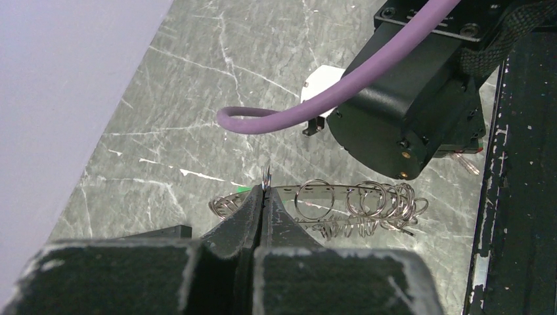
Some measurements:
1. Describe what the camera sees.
A dark gripper reaches in from the bottom edge over a grey, marble-patterned surface, with a wire object with metal rings and coils near its tips. A thick purple cable and a black piece of equipment are at the upper right, and a plain pale area fills the upper left.
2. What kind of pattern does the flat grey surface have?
It has a marble-like pattern with thin, pale veins running across it.
3. Can you tell how far the point at column 320, row 80 is from the camera? I need it in mm. No need to be exact.
That's 259 mm.
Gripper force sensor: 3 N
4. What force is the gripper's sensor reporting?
3 N
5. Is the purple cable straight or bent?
Bent into a curve
